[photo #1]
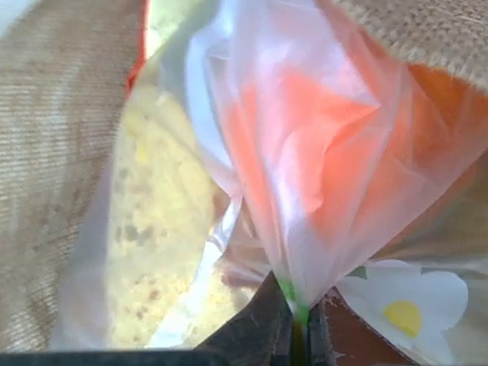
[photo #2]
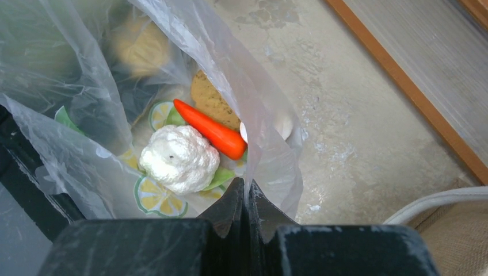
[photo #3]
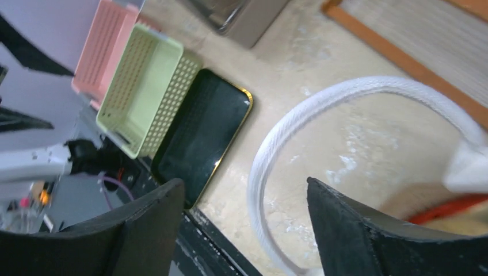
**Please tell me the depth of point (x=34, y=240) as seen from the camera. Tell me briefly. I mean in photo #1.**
232 mm.

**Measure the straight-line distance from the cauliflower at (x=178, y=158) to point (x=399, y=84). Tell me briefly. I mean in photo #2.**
Straight line: 362 mm.

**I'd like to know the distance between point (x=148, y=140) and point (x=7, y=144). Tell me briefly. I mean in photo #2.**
roughly 293 mm

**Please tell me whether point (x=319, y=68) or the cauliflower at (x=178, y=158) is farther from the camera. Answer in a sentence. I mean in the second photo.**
My answer is point (x=319, y=68).

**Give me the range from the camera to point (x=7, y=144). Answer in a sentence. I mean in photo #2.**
The camera is 467 mm from point (x=7, y=144).

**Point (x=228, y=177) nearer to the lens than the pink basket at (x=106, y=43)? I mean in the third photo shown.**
yep

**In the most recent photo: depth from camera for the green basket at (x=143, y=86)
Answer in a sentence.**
The green basket at (x=143, y=86) sits about 736 mm away.

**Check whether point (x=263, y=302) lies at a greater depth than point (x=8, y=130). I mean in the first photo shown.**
nope

